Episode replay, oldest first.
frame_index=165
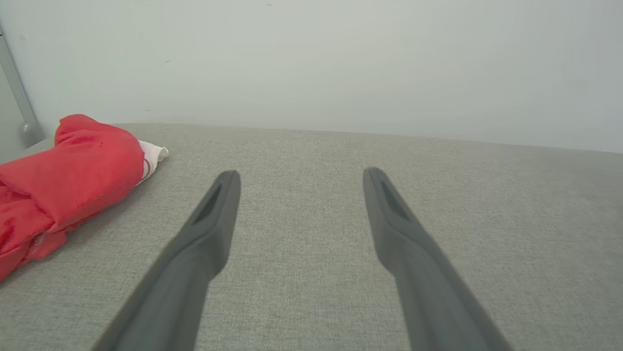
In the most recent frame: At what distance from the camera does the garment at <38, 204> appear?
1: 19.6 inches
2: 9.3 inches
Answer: 2: 9.3 inches
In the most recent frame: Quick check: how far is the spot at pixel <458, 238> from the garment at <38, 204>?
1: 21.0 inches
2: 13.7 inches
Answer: 2: 13.7 inches
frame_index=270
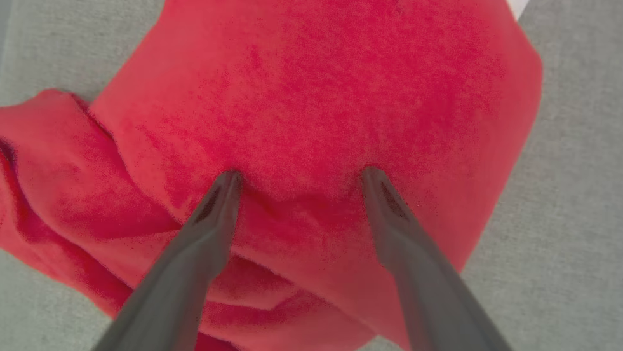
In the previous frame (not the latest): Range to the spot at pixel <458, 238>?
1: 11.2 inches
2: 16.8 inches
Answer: 1: 11.2 inches
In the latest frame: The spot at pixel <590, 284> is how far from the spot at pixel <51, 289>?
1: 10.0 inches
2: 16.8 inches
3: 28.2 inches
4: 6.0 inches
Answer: 1: 10.0 inches
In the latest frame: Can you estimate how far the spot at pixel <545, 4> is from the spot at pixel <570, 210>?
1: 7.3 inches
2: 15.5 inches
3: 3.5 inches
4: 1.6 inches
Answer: 3: 3.5 inches
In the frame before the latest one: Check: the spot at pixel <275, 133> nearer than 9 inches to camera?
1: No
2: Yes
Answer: 1: No
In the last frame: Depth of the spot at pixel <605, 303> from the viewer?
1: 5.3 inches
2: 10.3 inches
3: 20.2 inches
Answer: 1: 5.3 inches
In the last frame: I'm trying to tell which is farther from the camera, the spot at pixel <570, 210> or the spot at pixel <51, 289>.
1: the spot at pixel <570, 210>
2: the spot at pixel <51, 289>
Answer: 2: the spot at pixel <51, 289>
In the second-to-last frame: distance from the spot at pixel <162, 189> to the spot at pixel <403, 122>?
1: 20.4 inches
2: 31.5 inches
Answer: 1: 20.4 inches
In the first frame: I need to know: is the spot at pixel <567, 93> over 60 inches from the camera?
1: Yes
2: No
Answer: 2: No
